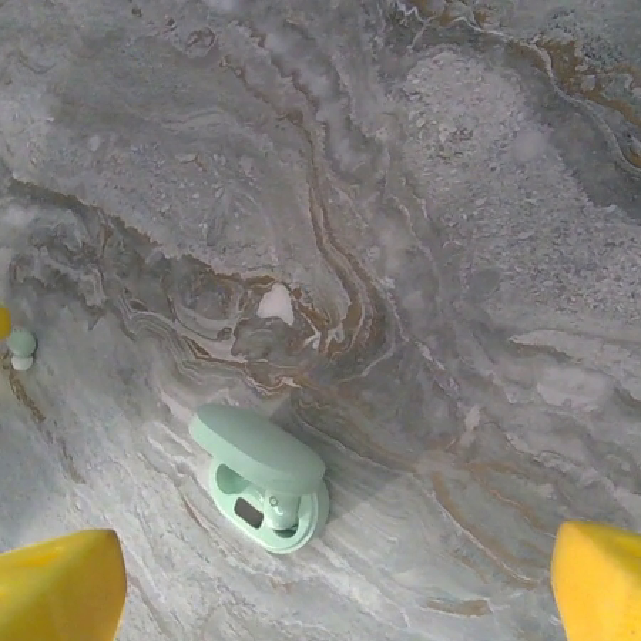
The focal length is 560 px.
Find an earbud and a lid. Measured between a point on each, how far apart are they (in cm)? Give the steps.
Earbud: at (281, 506), depth ≈ 22.5 cm
Lid: at (240, 438), depth ≈ 20.3 cm
Offset across the image ≈ 3.4 cm
Depth offset = 22.5 − 20.3 = 2.2 cm
Straight-line distance = √(offset across the image² + depth offset²) = √(3.4² + 2.2²) = 4.0 cm
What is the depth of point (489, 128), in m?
0.219
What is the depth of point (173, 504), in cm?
28.5
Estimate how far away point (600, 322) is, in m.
0.194
